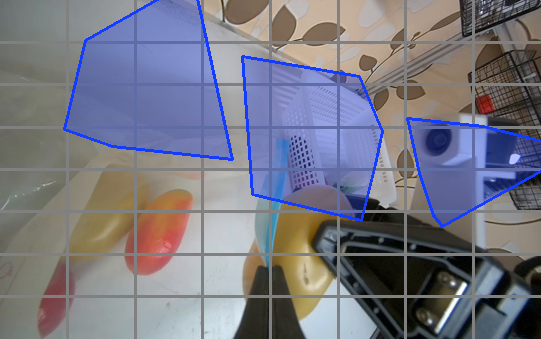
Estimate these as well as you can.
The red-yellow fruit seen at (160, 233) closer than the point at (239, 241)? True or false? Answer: True
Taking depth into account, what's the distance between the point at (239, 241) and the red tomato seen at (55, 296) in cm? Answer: 19.7 cm
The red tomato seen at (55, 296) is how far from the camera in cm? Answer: 15.9 cm
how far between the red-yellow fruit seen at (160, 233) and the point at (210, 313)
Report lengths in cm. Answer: 15.4 cm
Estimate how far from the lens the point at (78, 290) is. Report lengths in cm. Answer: 18.5 cm
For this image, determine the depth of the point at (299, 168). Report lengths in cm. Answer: 37.3 cm
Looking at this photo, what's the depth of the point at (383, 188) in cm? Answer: 53.6 cm
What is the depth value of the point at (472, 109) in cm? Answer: 61.3 cm
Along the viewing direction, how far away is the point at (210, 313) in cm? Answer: 25.5 cm
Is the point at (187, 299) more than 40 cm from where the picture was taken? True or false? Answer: False
